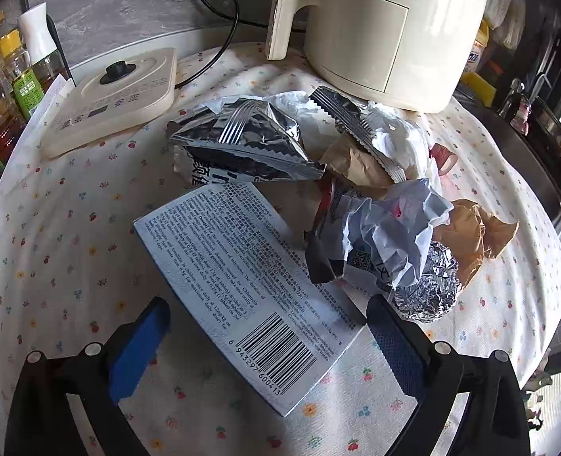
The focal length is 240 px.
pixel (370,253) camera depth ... 3.7 in
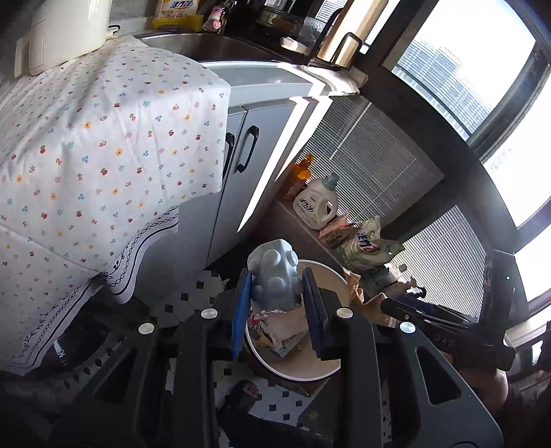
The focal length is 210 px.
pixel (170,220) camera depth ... 14.2 in
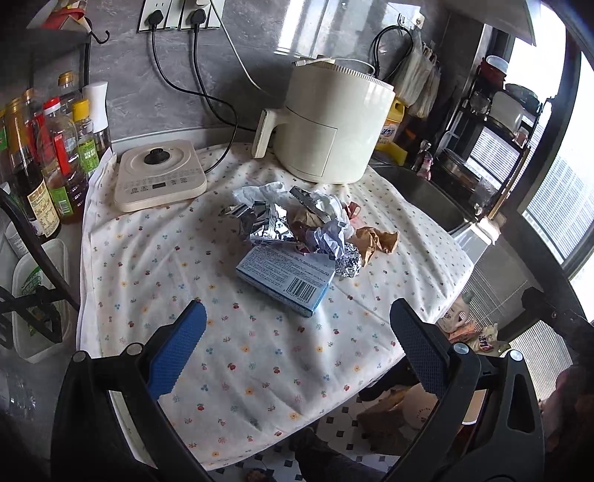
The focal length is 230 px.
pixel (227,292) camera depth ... 10.2 in
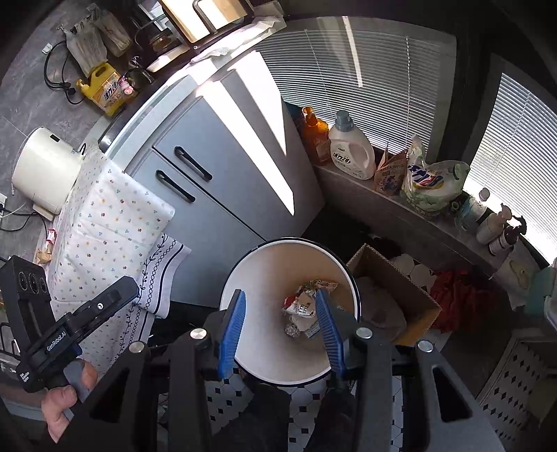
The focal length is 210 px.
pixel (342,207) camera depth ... 36.7 in
